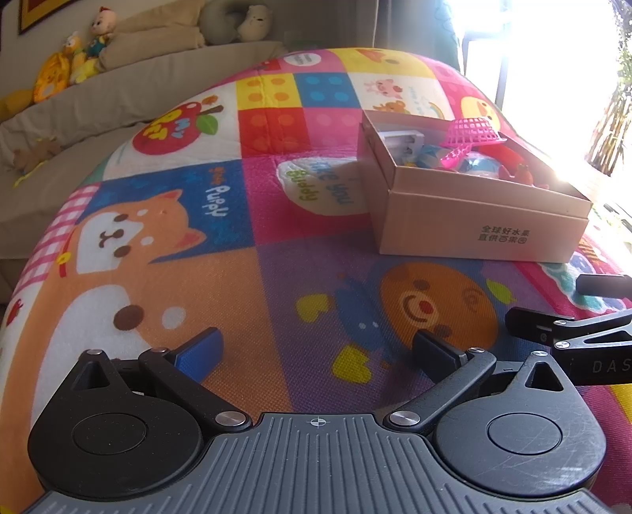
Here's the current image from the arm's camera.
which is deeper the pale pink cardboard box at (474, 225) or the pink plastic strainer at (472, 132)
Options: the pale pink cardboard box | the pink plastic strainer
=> the pink plastic strainer
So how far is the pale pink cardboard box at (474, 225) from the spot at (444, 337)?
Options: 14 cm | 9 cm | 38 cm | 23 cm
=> 9 cm
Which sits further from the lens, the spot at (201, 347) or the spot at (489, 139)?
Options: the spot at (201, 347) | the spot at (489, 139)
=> the spot at (489, 139)
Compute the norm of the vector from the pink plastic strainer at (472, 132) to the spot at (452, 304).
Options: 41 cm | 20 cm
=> 20 cm
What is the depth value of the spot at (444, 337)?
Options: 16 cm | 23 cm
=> 16 cm
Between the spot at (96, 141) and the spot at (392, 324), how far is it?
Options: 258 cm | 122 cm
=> 122 cm
